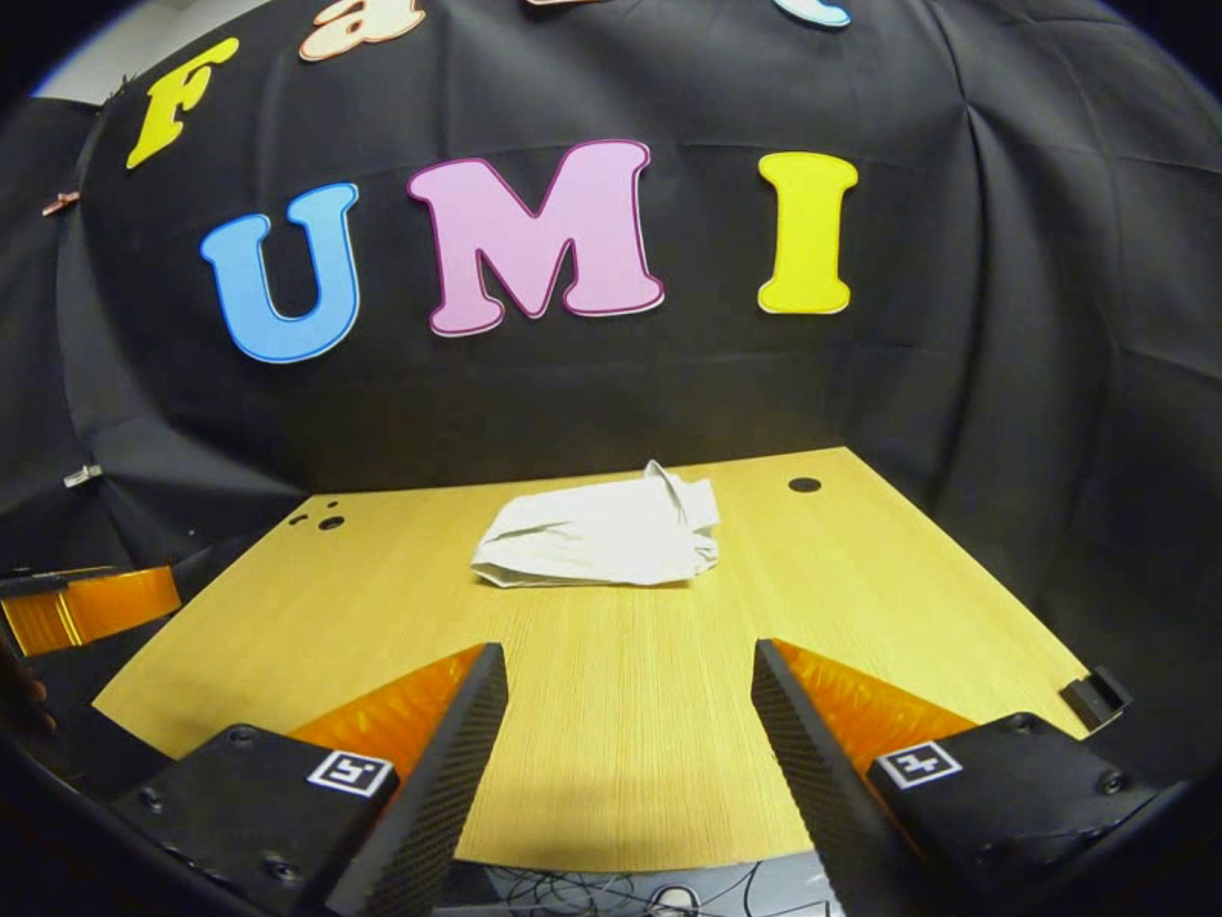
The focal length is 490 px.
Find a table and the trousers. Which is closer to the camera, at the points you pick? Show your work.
Table: at (624, 701), depth ≈ 39.3 cm
Trousers: at (602, 535), depth ≈ 59.7 cm
Depths: 39.3 < 59.7
Closer: table
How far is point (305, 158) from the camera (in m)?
0.529
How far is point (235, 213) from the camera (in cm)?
54.2
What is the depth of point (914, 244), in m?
0.697
